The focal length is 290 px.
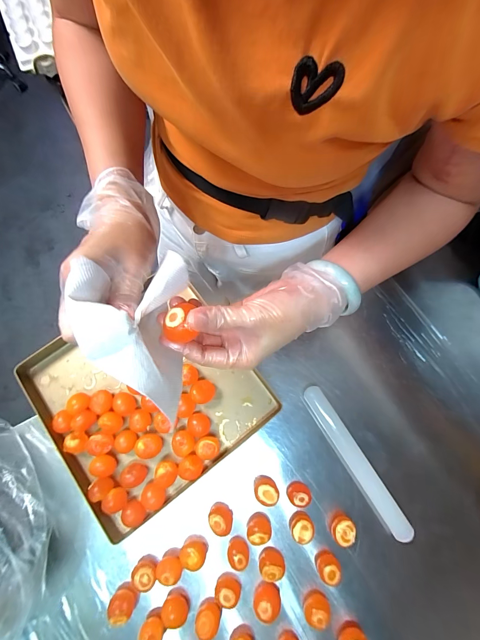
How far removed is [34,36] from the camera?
130.1cm

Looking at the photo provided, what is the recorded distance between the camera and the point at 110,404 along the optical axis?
1.383 ft

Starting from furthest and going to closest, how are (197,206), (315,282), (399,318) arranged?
(399,318) > (197,206) > (315,282)

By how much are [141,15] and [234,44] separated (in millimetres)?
59

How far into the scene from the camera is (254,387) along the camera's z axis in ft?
1.447

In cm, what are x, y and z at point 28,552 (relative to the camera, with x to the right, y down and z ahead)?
(-24.4, 26.8, 33.6)

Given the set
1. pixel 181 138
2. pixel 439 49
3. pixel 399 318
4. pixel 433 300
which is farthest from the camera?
pixel 433 300

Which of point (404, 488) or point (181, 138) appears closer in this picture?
point (181, 138)

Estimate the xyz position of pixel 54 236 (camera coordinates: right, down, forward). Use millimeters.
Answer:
(-949, -427, 1492)

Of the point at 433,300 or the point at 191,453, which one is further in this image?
the point at 433,300

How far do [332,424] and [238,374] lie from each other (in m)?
0.153

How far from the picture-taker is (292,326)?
0.786 ft

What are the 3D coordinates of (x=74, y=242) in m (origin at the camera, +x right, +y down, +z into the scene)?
(-0.844, -0.398, 1.490)

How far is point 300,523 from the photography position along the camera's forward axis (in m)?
0.379

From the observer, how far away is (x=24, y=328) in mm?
1331

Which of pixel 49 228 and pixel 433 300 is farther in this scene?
pixel 49 228

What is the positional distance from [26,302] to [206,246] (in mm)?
1358

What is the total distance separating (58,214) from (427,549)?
1.911 metres

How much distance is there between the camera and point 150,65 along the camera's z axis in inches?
7.97

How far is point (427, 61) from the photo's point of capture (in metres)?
0.140

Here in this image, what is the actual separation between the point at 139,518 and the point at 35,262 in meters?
1.480

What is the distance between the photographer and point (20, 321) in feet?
4.397

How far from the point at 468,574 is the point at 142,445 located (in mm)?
524
